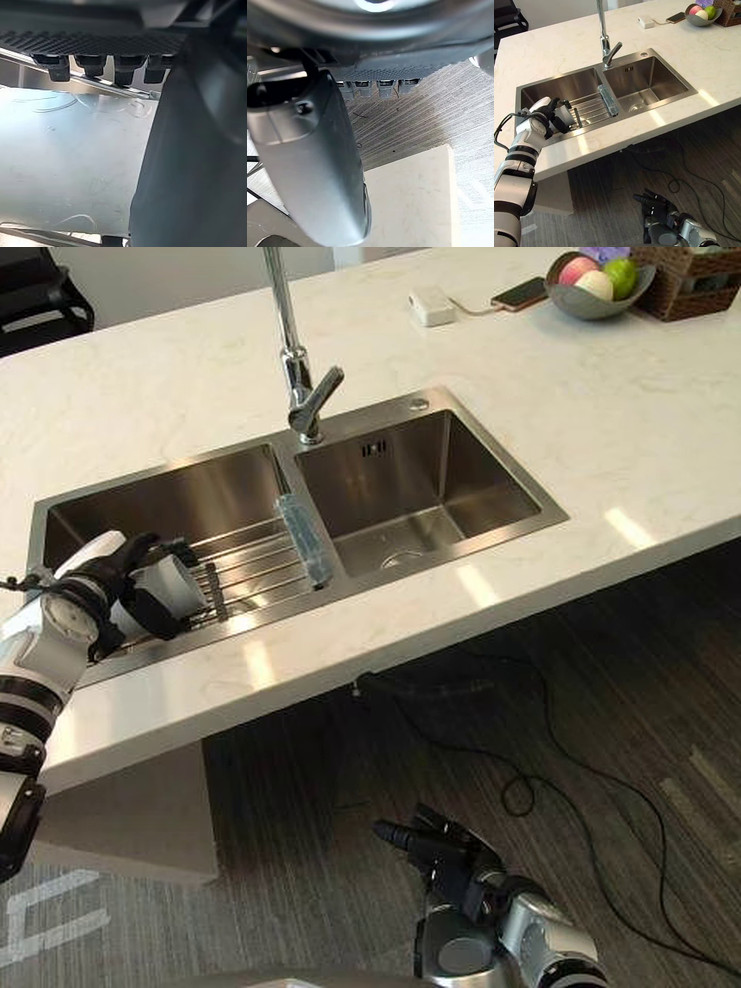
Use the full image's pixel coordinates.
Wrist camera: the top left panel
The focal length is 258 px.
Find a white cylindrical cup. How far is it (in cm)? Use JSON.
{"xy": [59, 165], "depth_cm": 10.5}
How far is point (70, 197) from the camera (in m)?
0.10
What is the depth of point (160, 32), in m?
0.06
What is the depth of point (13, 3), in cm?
5.0
